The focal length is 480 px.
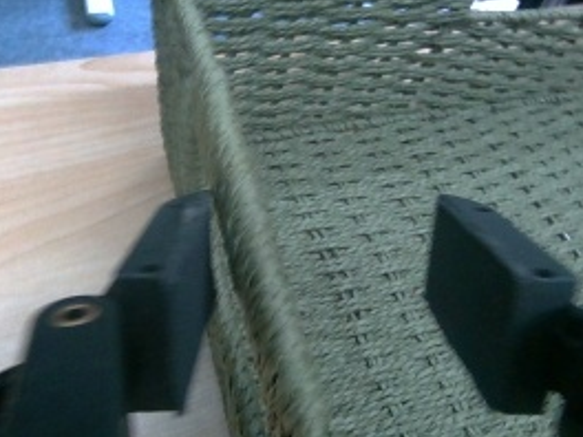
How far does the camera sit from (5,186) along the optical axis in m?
0.224

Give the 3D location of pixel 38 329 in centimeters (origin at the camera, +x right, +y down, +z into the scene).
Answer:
(-3.5, 1.6, 6.5)

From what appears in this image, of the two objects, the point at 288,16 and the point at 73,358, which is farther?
the point at 288,16

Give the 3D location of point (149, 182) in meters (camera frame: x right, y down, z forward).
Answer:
(-0.071, -0.018, 0.236)

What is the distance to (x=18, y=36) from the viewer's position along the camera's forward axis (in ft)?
3.972

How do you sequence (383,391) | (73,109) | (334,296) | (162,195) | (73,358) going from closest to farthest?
(73,358) < (383,391) < (334,296) < (162,195) < (73,109)

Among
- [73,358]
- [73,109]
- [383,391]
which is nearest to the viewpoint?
[73,358]

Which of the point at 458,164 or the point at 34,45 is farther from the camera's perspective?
the point at 34,45

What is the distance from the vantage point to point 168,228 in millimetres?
87

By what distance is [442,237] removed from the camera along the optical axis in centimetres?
9.9

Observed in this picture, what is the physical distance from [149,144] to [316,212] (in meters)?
0.098

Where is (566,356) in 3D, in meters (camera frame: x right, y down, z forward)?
(0.042, 0.021, 0.074)

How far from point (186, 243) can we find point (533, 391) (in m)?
0.063

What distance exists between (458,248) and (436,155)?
0.616 feet

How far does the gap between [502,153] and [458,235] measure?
0.210 meters

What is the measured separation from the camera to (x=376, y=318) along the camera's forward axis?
0.205 metres

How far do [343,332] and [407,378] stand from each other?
0.031 meters

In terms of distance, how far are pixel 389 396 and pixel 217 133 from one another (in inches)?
5.45

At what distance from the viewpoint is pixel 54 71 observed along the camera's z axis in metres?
0.276

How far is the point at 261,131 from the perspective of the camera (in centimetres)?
25.6

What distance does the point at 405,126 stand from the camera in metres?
0.278

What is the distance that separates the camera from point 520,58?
272 mm

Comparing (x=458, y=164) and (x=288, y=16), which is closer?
(x=288, y=16)
